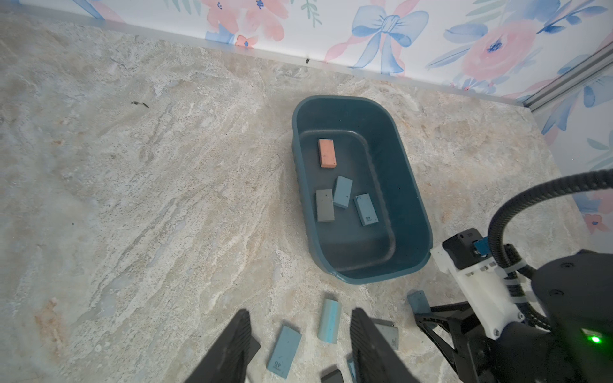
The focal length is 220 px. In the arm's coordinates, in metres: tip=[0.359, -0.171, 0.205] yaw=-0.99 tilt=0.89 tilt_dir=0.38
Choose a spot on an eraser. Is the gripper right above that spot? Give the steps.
Eraser: at (419, 301)
Where the gripper would land: (265, 300)
Error right in the picture ≈ 0.222 m
Error up in the picture ≈ -0.002 m
Picture right, in the arm's axes = (cos(yaw), sin(yaw)) = (cos(-0.99), sin(-0.99)) = (0.549, -0.836)
Picture up, in the arm's axes = (-sin(yaw), cos(yaw)) = (0.836, 0.549)
Move = error right · picture right + error up · picture up = 0.222 · (0.549, -0.836) + (-0.002) · (0.836, 0.549) = (0.120, -0.187) m
Target = tip + move = (0.359, -0.171) + (0.120, -0.187) = (0.479, -0.358) m
Length of the move = √(0.120² + (-0.187)²) = 0.222 m
Lined up (within 0.02 m)? 0.222 ≥ 0.02, so no
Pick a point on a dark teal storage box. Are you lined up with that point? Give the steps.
Dark teal storage box: at (412, 199)
Where the gripper would land: (265, 300)
Error right in the picture ≈ 0.191 m
Error up in the picture ≈ 0.121 m
Picture right, in the arm's axes = (cos(yaw), sin(yaw)) = (cos(-0.99), sin(-0.99)) = (0.549, -0.836)
Picture up, in the arm's axes = (-sin(yaw), cos(yaw)) = (0.836, 0.549)
Move = error right · picture right + error up · picture up = 0.191 · (0.549, -0.836) + 0.121 · (0.836, 0.549) = (0.206, -0.093) m
Target = tip + move = (0.359, -0.171) + (0.206, -0.093) = (0.565, -0.264) m
Length of the move = √(0.206² + (-0.093)²) = 0.226 m
Lined up (within 0.02 m)? 0.226 ≥ 0.02, so no
